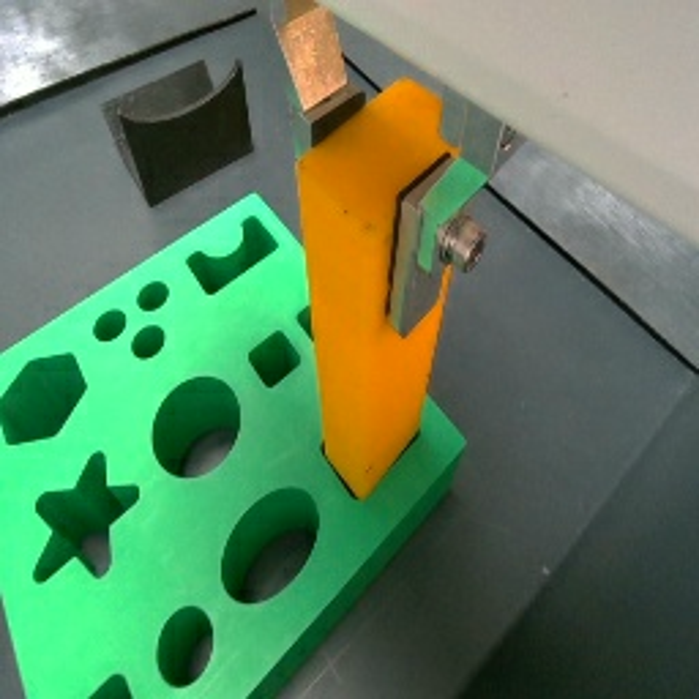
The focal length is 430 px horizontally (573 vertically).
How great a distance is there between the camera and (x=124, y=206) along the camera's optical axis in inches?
16.75

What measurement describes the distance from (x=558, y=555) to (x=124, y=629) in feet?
0.827

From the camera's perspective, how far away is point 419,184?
11.9 cm

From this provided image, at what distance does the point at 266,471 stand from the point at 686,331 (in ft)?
1.097

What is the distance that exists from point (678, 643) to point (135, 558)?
23.9 cm

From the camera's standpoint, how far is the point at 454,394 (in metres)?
0.325

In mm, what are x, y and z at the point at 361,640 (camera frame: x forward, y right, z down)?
(248, 12, 126)

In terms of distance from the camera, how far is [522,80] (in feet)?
0.221

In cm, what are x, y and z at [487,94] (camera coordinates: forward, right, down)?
(7.3, 2.5, -3.3)

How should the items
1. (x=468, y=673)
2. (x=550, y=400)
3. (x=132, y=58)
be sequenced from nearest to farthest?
(x=468, y=673) < (x=550, y=400) < (x=132, y=58)

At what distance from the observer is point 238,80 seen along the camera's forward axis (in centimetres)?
41.6

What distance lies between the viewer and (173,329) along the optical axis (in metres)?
0.290

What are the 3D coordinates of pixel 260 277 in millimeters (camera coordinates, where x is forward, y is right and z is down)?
(312, -59, -41)

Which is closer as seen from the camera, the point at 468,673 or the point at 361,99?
the point at 361,99

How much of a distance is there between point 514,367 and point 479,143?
26.5cm

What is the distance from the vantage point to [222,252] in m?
0.326

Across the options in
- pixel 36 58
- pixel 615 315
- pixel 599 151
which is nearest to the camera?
pixel 599 151

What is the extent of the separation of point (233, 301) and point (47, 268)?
213mm

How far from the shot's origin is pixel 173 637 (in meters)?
0.217

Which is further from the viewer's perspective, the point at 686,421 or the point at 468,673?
the point at 686,421

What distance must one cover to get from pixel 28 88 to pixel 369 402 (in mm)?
566

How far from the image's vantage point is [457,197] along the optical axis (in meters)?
0.110

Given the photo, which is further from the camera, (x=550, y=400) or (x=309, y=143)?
(x=550, y=400)
